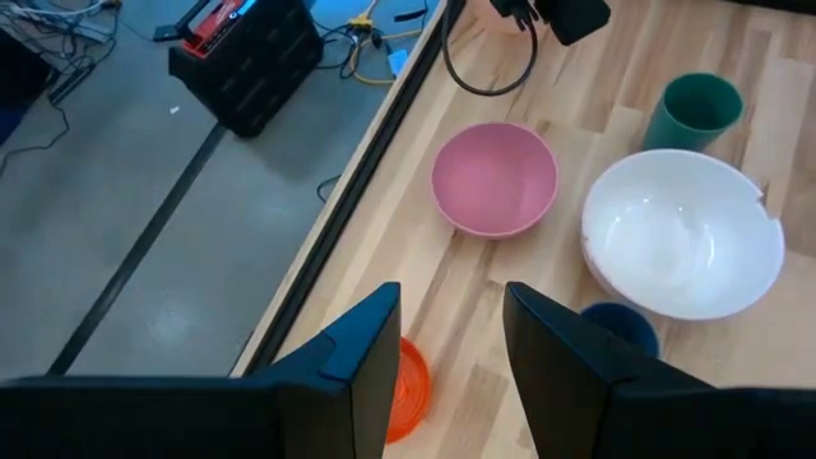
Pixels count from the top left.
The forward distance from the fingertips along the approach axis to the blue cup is 10.1in.
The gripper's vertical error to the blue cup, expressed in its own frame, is 6.3in down.
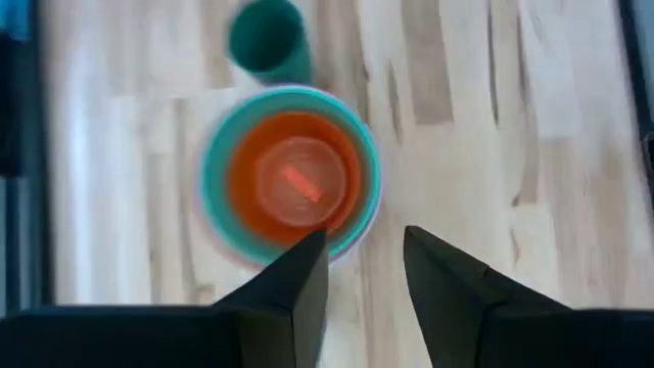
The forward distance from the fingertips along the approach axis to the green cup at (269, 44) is 12.0in.
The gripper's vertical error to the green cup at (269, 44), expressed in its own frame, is 3.1in up.
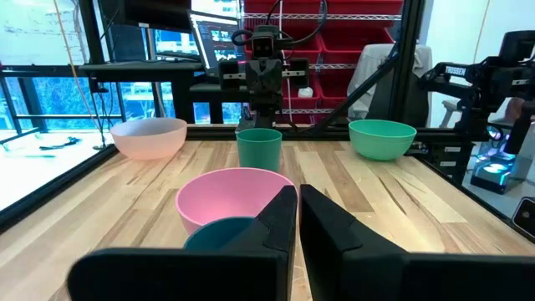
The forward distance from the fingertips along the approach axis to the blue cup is 3.7in.
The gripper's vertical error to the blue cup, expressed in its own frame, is 3.4in down.
